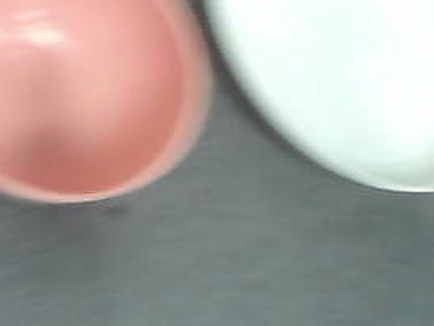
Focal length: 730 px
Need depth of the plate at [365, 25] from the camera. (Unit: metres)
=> 0.430 m
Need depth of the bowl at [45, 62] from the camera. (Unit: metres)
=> 0.330 m
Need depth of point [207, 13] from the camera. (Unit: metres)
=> 0.390 m
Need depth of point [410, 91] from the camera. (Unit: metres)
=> 0.428 m
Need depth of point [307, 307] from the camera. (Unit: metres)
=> 0.364 m
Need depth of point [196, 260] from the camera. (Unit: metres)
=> 0.347 m
